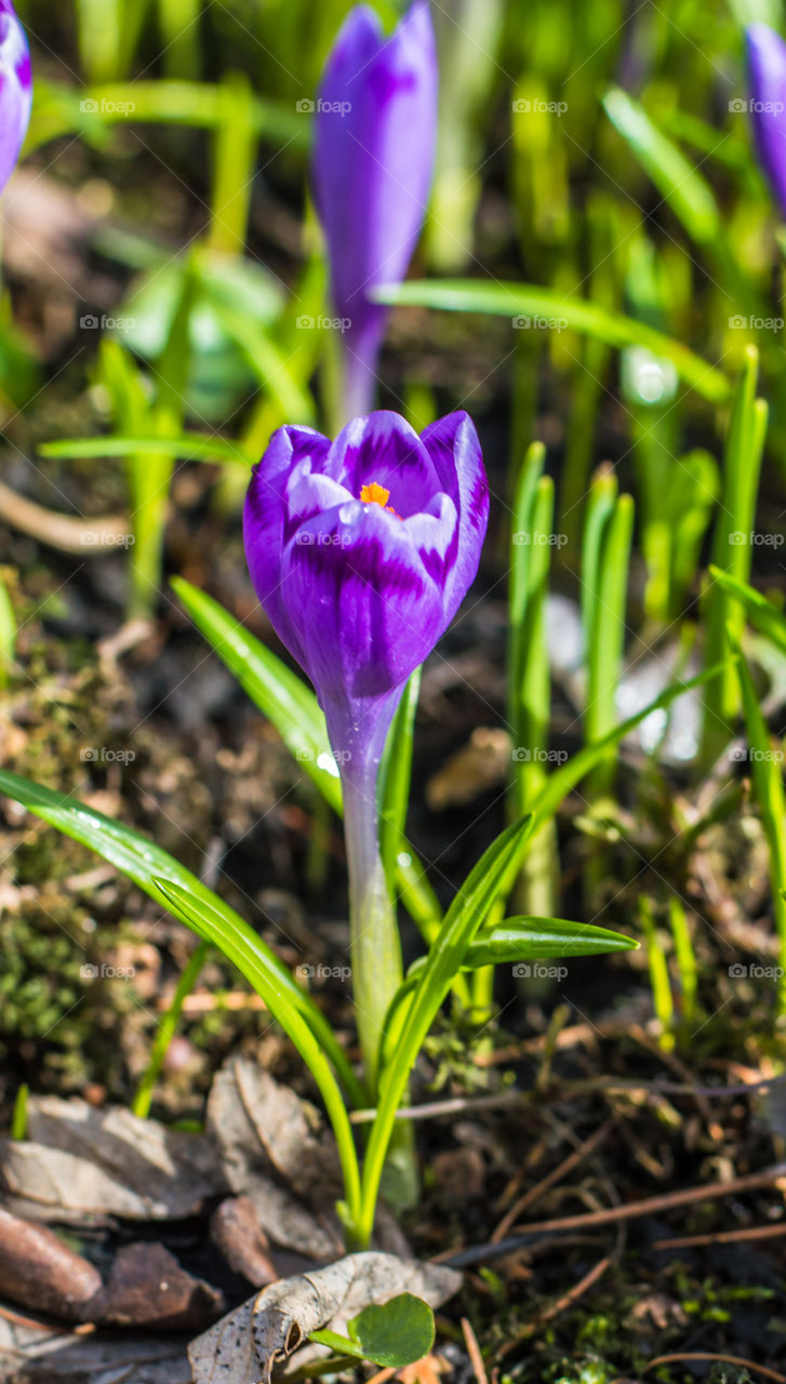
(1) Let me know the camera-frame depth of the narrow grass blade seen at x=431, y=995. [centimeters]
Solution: 24.8 centimeters.
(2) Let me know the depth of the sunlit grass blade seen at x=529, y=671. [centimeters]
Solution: 30.2 centimeters.
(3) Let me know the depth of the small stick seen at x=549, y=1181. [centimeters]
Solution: 29.0 centimeters.
